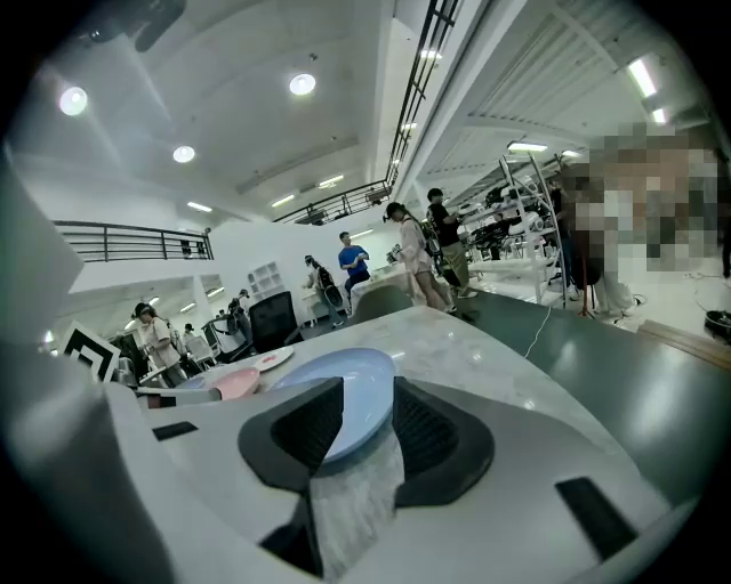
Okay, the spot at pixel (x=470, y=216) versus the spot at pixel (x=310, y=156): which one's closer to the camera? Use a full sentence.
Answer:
Of the spot at pixel (x=470, y=216) and the spot at pixel (x=310, y=156), the camera is closer to the spot at pixel (x=470, y=216).
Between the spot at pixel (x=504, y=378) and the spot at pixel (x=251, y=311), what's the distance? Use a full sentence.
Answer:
The Euclidean distance from the spot at pixel (x=504, y=378) to the spot at pixel (x=251, y=311) measures 180 centimetres.
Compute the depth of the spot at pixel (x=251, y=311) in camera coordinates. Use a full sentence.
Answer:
The spot at pixel (x=251, y=311) lies at roughly 146 centimetres from the camera.
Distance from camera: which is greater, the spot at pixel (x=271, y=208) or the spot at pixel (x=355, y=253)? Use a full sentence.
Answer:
As for the spot at pixel (x=271, y=208) and the spot at pixel (x=355, y=253), the farther away is the spot at pixel (x=271, y=208).
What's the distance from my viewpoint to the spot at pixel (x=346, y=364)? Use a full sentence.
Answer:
From the lens, the spot at pixel (x=346, y=364) is about 33 centimetres away.
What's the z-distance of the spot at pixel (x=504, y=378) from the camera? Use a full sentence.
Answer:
Relative to the camera, the spot at pixel (x=504, y=378) sits at a depth of 18 centimetres.
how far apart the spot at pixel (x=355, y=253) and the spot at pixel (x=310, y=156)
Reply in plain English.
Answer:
Straight-line distance, the spot at pixel (x=355, y=253) to the spot at pixel (x=310, y=156): 564 centimetres.
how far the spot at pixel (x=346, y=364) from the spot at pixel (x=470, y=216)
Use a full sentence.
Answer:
Measured point to point, the spot at pixel (x=346, y=364) and the spot at pixel (x=470, y=216) are 289 centimetres apart.
